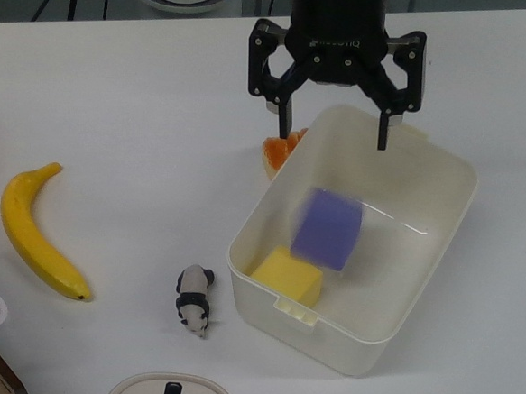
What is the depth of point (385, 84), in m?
0.679
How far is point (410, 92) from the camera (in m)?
0.656
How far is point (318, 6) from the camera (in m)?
0.595
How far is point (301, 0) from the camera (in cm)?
60.0
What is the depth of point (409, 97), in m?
0.660
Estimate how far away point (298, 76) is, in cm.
66.6
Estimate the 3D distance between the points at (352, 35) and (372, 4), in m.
0.026
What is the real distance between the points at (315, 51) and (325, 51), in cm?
1.0
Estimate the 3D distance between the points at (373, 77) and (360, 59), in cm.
3.0
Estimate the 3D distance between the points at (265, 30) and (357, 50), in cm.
7.8
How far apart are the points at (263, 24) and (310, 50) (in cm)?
4.7
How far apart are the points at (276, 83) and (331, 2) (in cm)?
11.8
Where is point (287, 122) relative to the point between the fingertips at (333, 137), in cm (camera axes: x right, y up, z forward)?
-4.2, 1.2, -0.6
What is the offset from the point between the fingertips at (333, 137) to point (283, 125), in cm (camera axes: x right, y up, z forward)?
-4.5, 0.8, -0.9
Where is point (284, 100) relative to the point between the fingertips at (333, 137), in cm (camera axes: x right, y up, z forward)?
-4.5, 2.7, -2.5
